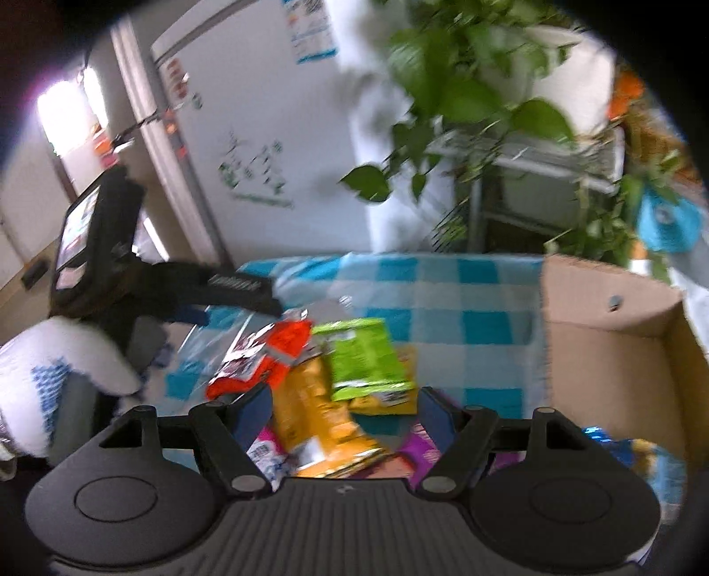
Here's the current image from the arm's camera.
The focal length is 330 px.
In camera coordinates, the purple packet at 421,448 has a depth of 210 millimeters.
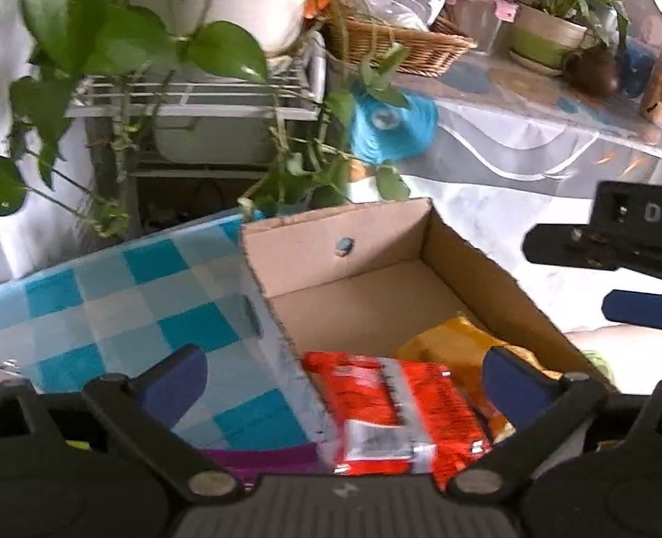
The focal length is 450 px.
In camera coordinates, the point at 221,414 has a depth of 302 millimeters.
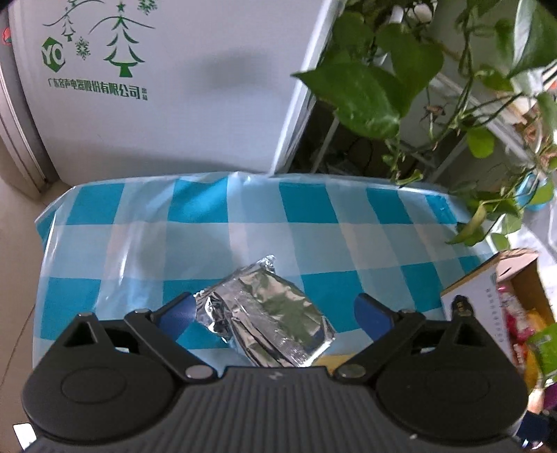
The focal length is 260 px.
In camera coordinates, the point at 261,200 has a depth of 252 millimeters.
